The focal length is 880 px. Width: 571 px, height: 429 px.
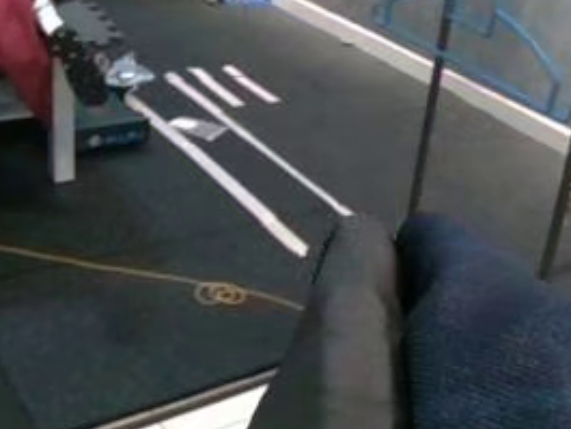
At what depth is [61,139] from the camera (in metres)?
1.930

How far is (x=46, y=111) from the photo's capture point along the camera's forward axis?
69.20 inches

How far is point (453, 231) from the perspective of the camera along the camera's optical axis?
9.2 cm

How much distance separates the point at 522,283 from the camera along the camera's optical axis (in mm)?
84

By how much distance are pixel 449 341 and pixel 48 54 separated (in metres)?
1.720

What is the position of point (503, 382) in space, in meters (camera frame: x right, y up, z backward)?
(0.018, -0.014, -0.075)

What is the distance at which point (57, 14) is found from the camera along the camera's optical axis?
169.5 cm

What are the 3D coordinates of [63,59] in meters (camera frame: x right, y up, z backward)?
(-0.426, 0.300, -1.682)

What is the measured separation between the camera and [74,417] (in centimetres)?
136.6

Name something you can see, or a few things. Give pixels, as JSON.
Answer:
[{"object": "blue hanger", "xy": [468, 11]}]

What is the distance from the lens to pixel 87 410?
1.383 meters

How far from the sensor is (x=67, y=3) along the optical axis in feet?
5.958

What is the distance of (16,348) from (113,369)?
0.539ft
